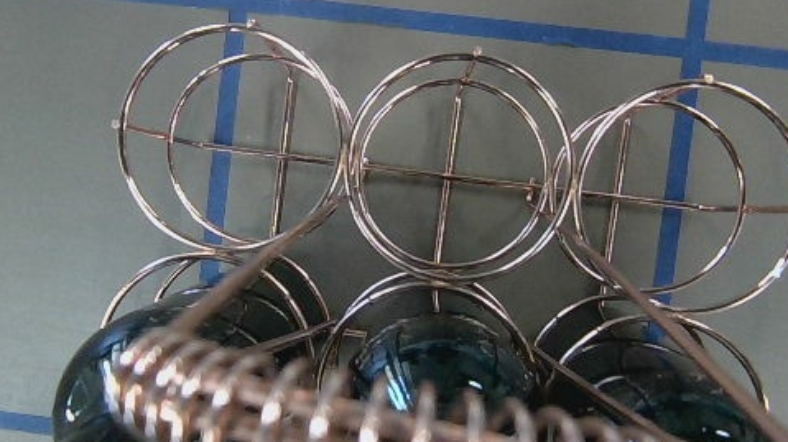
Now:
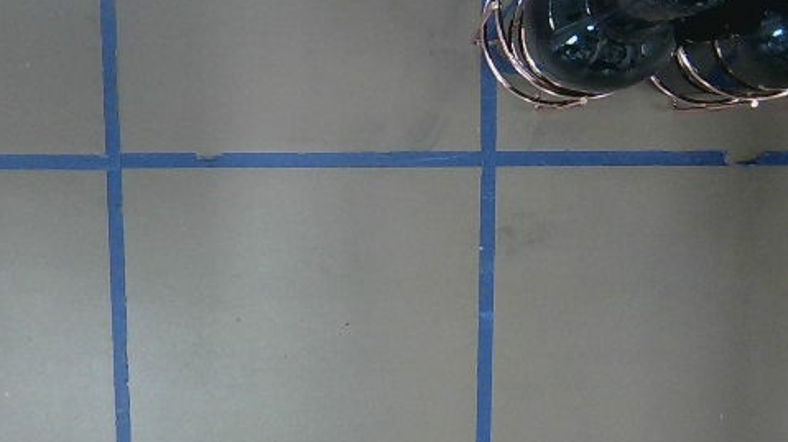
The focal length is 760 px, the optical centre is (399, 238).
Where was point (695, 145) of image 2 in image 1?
out of view
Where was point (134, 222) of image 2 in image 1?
out of view
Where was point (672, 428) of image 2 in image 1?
out of view
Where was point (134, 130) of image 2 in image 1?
out of view
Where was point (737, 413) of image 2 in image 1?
out of view
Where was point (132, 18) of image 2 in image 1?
out of view
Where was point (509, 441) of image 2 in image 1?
out of view
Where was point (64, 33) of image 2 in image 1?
out of view
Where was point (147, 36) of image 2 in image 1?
out of view
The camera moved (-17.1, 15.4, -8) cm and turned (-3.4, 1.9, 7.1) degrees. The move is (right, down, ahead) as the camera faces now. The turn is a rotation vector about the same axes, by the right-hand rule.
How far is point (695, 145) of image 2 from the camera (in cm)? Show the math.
Match in image 1: out of view, so can't triangulate
Depth ≈ 49.4 cm
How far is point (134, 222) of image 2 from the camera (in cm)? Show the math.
Match in image 1: out of view, so can't triangulate
Depth ≈ 50.2 cm
